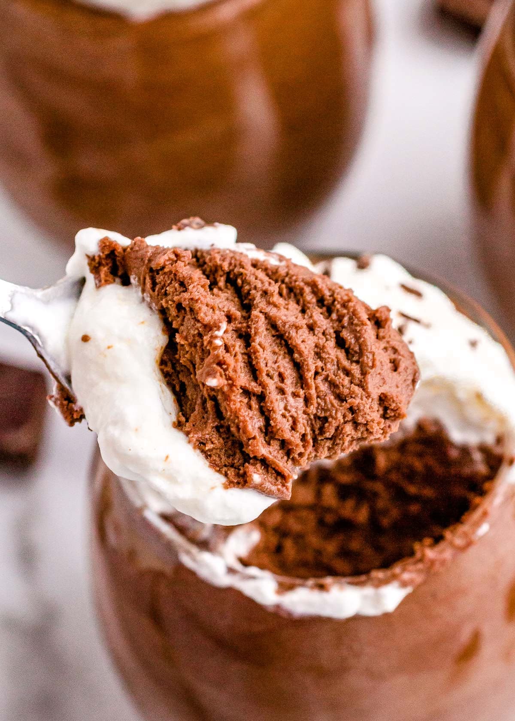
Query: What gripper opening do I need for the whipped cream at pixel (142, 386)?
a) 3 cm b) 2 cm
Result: a)
